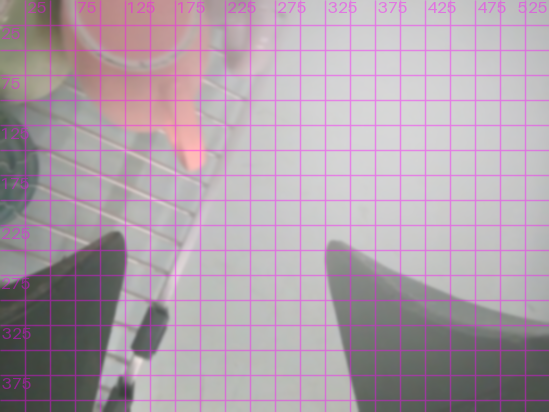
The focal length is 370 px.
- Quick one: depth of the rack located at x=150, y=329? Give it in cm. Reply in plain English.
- It's 23.0 centimeters away.
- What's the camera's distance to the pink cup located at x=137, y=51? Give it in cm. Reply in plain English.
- Roughly 16.0 centimeters.
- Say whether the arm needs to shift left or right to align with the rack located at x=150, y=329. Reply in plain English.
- From what I can see, left.
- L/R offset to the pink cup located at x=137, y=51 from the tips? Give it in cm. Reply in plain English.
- Looks like 3.7 centimeters to the left.
